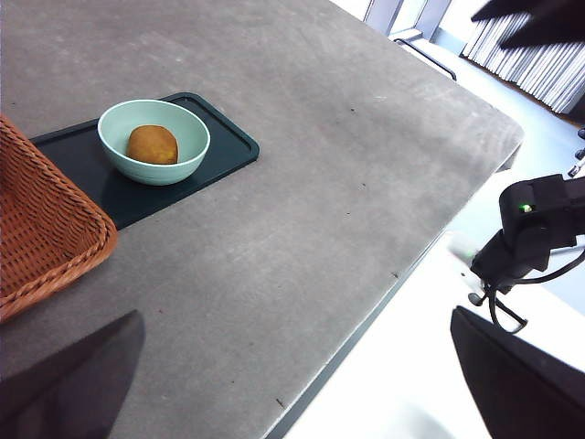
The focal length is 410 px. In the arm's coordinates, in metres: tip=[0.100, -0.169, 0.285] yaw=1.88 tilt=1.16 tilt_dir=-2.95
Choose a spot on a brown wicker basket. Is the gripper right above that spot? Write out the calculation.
Brown wicker basket: pixel (37, 230)
Spot straight below the gripper: below the image
Error right in the image ≈ -0.200 m
Error up in the image ≈ 0.217 m
Image right, in the arm's axes = (cos(yaw), sin(yaw)) = (cos(1.88), sin(1.88)) = (-0.304, 0.953)
Image up, in the arm's axes = (-sin(yaw), cos(yaw)) = (-0.953, -0.304)
Move = error right * image right + error up * image up = -0.200 * (-0.304, 0.953) + 0.217 * (-0.953, -0.304) = (-0.146, -0.257) m
Target = tip + move = (0.100, -0.169) + (-0.146, -0.257) = (-0.046, -0.426) m
Distance to move = sqrt((-0.146)^2 + (-0.257)^2) = 0.296 m
Lined up (within 0.02 m)? 0.296 >= 0.02, so no
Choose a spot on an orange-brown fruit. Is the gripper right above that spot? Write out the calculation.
Orange-brown fruit: pixel (152, 144)
Spot straight below the gripper: below the image
Error right in the image ≈ -0.120 m
Error up in the image ≈ 0.330 m
Image right, in the arm's axes = (cos(yaw), sin(yaw)) = (cos(1.88), sin(1.88)) = (-0.304, 0.953)
Image up, in the arm's axes = (-sin(yaw), cos(yaw)) = (-0.953, -0.304)
Move = error right * image right + error up * image up = -0.120 * (-0.304, 0.953) + 0.330 * (-0.953, -0.304) = (-0.278, -0.215) m
Target = tip + move = (0.100, -0.169) + (-0.278, -0.215) = (-0.178, -0.384) m
Distance to move = sqrt((-0.278)^2 + (-0.215)^2) = 0.351 m
Lined up (within 0.02 m)? 0.351 >= 0.02, so no
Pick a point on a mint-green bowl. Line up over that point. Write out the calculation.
Mint-green bowl: pixel (183, 165)
Spot straight below the gripper: below the image
Error right in the image ≈ -0.081 m
Error up in the image ≈ 0.307 m
Image right, in the arm's axes = (cos(yaw), sin(yaw)) = (cos(1.88), sin(1.88)) = (-0.304, 0.953)
Image up, in the arm's axes = (-sin(yaw), cos(yaw)) = (-0.953, -0.304)
Move = error right * image right + error up * image up = -0.081 * (-0.304, 0.953) + 0.307 * (-0.953, -0.304) = (-0.268, -0.171) m
Target = tip + move = (0.100, -0.169) + (-0.268, -0.171) = (-0.168, -0.340) m
Distance to move = sqrt((-0.268)^2 + (-0.171)^2) = 0.318 m
Lined up already (within 0.02 m)? 0.318 >= 0.02, so no
